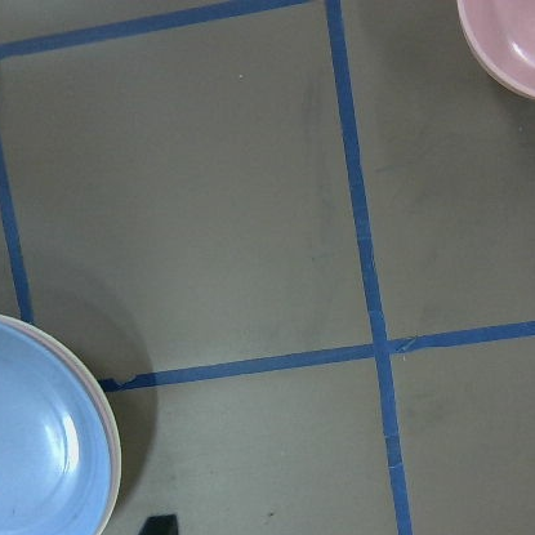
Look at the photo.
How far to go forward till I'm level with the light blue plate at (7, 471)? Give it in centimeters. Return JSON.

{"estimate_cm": 26.5}

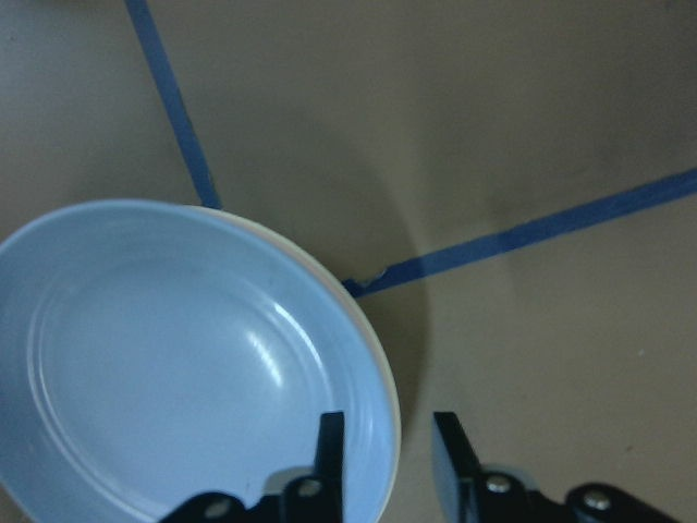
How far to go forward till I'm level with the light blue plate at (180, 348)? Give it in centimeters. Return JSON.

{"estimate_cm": 8.6}

